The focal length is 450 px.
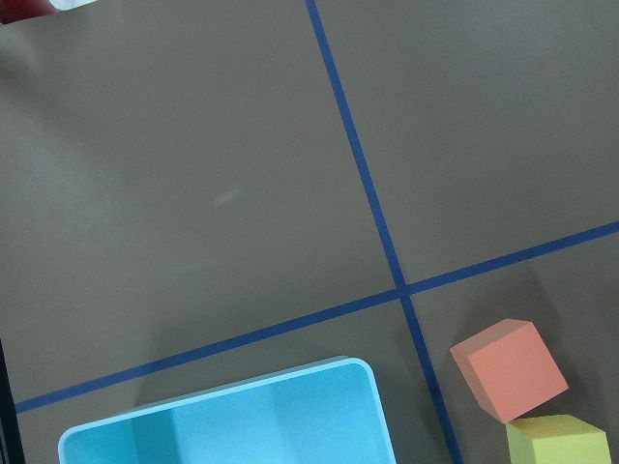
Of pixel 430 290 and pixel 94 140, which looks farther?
pixel 94 140

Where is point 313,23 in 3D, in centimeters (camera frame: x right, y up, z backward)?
(0.5, 22.6, -48.3)

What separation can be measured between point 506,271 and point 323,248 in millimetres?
181

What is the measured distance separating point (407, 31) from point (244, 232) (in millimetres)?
275

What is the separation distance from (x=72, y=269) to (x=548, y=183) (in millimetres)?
490

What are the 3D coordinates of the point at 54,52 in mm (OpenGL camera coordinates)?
(-279, 199, -489)

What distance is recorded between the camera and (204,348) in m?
0.44

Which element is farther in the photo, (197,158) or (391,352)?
(197,158)

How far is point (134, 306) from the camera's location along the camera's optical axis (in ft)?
1.47

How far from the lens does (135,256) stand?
0.46 meters

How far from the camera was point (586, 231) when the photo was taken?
0.44 metres

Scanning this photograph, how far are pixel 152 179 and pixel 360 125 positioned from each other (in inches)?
8.78

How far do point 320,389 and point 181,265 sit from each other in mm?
184

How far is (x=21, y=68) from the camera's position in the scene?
488mm

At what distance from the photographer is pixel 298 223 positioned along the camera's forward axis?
45.4cm

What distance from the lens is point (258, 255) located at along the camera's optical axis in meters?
0.45

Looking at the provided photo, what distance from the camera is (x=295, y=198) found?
18.02 inches

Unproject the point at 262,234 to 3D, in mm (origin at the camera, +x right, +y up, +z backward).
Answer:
(-47, -1, -454)

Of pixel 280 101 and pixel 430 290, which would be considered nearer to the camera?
pixel 430 290

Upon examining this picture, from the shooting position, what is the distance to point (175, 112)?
1.557 ft

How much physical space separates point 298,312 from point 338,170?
0.490 feet
